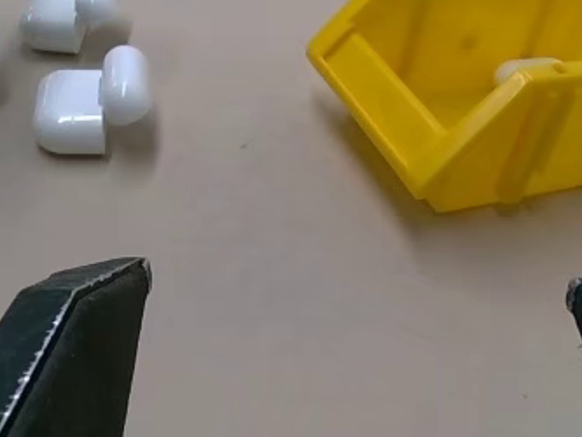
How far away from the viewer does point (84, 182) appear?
0.30 meters

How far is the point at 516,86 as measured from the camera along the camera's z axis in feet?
0.84

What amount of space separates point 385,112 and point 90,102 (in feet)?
0.42

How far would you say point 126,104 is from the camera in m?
0.30

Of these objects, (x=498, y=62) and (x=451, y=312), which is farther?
(x=498, y=62)

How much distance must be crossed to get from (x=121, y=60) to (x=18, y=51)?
0.297 ft

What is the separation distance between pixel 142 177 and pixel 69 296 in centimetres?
23.6

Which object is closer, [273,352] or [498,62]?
[273,352]

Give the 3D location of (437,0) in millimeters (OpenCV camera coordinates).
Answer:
(74, -109, 347)

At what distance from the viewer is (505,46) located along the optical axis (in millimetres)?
384

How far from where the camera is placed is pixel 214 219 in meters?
0.29

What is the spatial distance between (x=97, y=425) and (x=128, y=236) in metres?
0.21

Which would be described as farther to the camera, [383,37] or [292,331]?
[383,37]

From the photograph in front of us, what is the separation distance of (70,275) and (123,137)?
0.25 meters

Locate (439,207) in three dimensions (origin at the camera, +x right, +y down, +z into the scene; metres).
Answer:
(0.063, -0.005, 0.292)

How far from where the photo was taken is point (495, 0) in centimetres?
36.3

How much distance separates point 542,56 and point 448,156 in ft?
0.56

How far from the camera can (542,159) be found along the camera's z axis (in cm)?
29.4

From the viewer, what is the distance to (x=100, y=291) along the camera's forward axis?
0.08m

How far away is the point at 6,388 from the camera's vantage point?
6.2cm

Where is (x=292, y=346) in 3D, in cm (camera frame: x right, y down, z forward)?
(0.1, 4.6, 24.5)
